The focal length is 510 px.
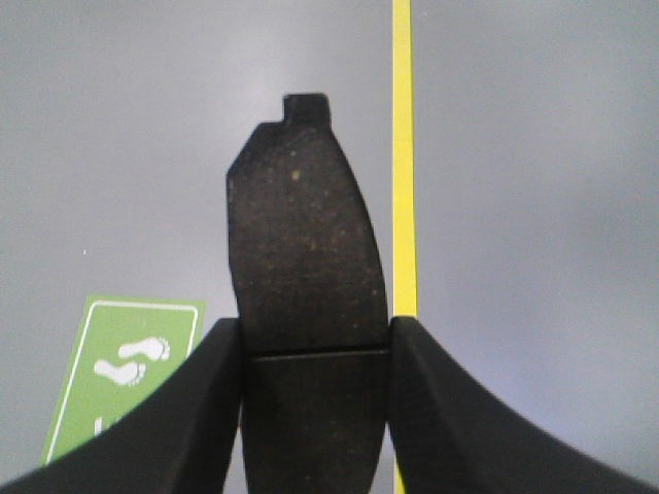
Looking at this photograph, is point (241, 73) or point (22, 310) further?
point (241, 73)

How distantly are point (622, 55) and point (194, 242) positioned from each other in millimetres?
1334

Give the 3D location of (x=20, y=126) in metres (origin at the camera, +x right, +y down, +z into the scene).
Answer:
(-0.736, -0.243, 1.261)

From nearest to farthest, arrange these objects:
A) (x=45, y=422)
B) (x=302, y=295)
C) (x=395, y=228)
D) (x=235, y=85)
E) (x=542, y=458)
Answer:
(x=542, y=458), (x=302, y=295), (x=45, y=422), (x=395, y=228), (x=235, y=85)

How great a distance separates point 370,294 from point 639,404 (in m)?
1.203

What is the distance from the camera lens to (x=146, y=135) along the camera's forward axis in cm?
132.9

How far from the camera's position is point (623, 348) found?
1.127 meters

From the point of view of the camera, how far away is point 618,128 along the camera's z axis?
4.540 feet

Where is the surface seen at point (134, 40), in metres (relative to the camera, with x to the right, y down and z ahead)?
(-0.545, -0.547, 1.515)

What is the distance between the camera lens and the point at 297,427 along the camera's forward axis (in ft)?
0.391

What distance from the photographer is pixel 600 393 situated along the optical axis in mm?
1085

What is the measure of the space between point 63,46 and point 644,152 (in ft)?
5.405

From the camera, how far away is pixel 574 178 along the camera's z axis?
132.6cm

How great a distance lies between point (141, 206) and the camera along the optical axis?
1210 millimetres

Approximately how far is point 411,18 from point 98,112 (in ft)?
3.298

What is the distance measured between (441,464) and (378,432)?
0.047 meters

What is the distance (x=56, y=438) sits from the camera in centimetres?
97.1

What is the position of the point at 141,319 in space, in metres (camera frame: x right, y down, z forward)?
(-0.366, 0.198, 1.056)

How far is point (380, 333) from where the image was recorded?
0.115 meters

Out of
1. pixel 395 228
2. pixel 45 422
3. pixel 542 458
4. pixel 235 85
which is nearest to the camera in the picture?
pixel 542 458

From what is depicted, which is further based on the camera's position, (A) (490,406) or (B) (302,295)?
(B) (302,295)

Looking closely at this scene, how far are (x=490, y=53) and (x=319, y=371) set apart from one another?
5.303ft

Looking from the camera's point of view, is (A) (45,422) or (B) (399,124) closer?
(A) (45,422)
